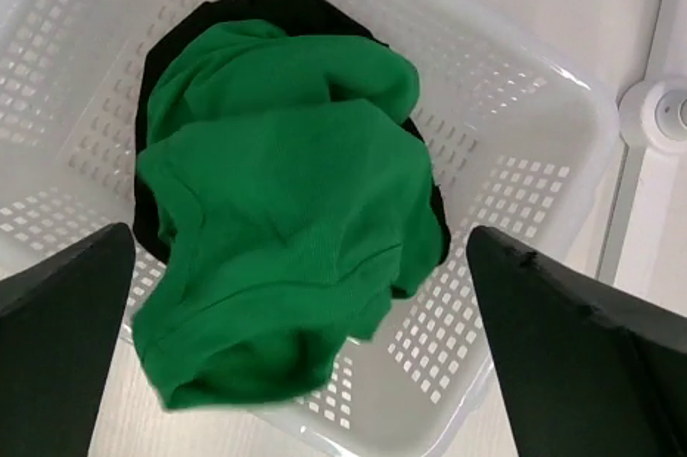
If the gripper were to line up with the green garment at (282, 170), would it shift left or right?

Easy: left.

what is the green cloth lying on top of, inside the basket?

something black, likely fabric

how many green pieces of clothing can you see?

there is one green piece of clothing.

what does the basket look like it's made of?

white plastic

